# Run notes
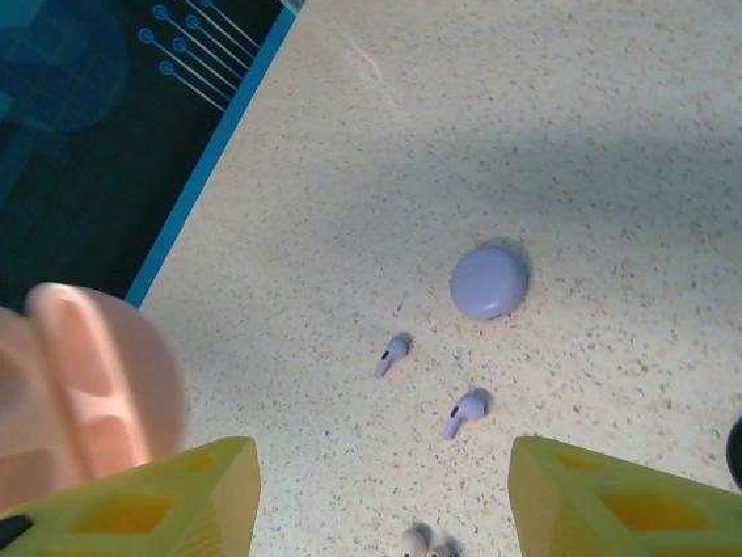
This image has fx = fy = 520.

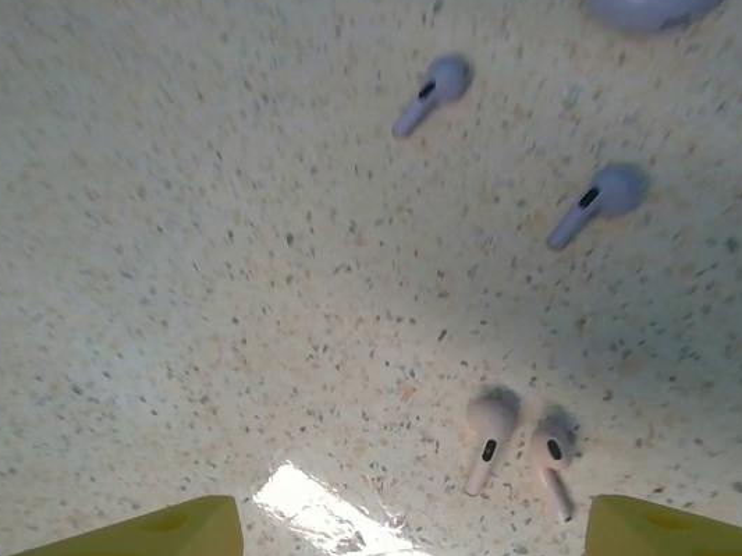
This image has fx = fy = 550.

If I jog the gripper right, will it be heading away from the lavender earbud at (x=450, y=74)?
no

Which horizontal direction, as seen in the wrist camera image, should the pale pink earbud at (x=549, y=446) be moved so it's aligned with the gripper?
left

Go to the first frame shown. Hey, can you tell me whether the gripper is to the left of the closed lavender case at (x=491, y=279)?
yes

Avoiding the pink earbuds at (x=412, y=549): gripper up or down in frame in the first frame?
up

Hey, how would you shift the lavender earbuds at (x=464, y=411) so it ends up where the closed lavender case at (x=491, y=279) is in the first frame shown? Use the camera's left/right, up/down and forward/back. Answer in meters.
0.019 meters right, 0.077 meters up, 0.015 meters forward

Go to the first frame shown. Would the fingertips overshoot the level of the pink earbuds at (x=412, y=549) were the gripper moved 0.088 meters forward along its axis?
no

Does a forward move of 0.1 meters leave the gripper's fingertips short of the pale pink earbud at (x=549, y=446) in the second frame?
no

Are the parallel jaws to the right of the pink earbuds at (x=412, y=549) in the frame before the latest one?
no

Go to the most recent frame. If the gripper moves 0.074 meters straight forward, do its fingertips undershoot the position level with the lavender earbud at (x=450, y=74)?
yes

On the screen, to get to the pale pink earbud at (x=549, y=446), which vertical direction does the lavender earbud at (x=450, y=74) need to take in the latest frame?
down

